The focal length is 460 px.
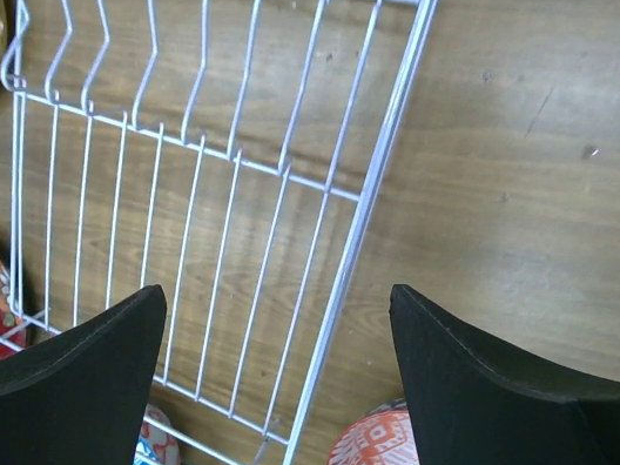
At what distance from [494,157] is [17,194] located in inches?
15.10

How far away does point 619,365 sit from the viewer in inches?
10.55

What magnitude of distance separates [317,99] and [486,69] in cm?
9.8

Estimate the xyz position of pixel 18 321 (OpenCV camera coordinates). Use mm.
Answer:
(-275, 83, 420)

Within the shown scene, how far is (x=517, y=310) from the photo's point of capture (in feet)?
0.92

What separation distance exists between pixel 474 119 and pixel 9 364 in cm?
24.9

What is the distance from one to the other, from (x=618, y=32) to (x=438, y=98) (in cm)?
8.9

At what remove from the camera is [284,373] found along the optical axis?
0.34 m

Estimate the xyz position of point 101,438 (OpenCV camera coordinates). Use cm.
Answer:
(-4.6, 4.6, 9.9)

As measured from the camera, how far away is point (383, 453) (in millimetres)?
321

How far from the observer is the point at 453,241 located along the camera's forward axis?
0.926 feet

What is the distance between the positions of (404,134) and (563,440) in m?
0.24

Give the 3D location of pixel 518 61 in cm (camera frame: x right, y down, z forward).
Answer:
(11.1, -9.1, 24.9)

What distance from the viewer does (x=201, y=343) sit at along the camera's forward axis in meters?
0.36

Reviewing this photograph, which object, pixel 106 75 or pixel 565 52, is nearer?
pixel 565 52

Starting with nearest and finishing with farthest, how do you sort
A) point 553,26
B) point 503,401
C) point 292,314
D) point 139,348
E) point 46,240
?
point 503,401, point 139,348, point 553,26, point 292,314, point 46,240

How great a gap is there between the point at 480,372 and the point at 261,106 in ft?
0.83

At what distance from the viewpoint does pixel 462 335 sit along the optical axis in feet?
0.33

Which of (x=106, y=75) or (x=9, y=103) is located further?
(x=9, y=103)

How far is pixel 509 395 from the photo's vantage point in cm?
6.8

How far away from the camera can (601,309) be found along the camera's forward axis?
0.26 meters

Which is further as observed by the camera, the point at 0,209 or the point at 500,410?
the point at 0,209

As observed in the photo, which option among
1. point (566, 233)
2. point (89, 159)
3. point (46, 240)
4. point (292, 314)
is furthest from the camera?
point (46, 240)
